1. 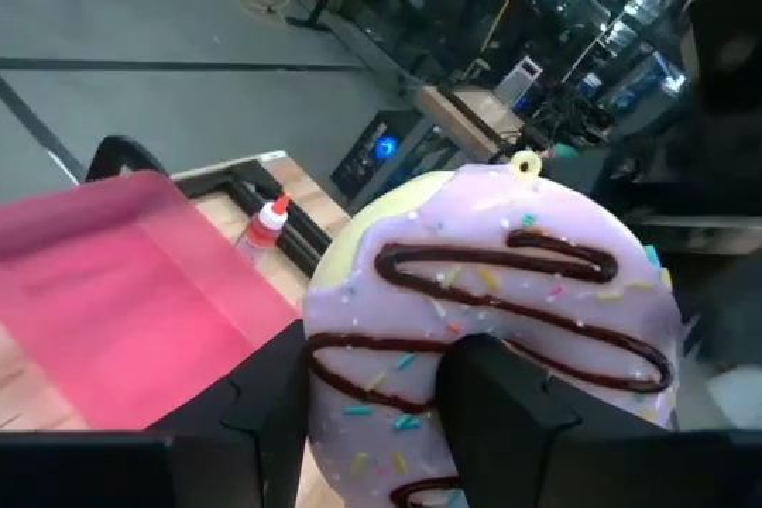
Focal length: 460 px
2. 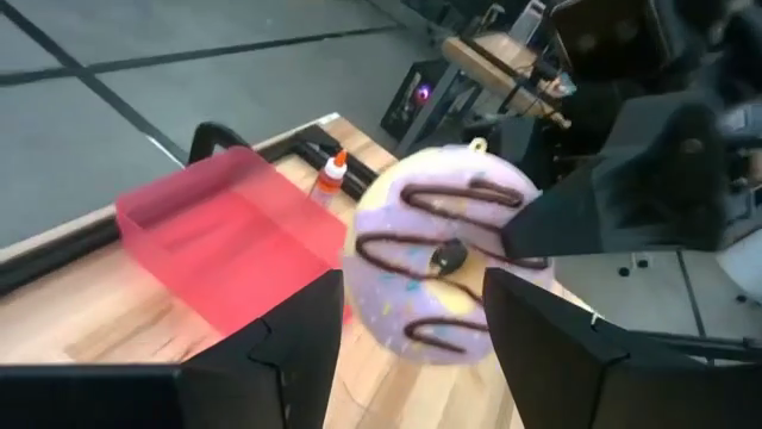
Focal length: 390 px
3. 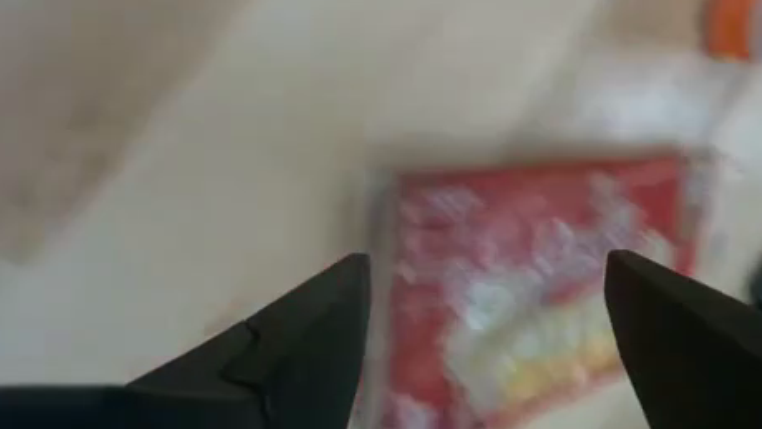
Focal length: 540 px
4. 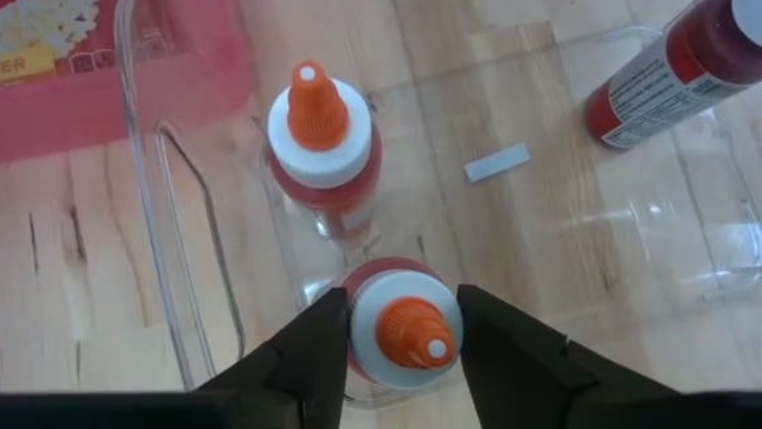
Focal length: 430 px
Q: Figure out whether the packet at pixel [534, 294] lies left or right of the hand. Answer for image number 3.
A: right
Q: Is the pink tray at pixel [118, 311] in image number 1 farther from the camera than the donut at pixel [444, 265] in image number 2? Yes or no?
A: Yes.
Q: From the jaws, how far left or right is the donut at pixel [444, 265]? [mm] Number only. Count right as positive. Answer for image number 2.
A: +13
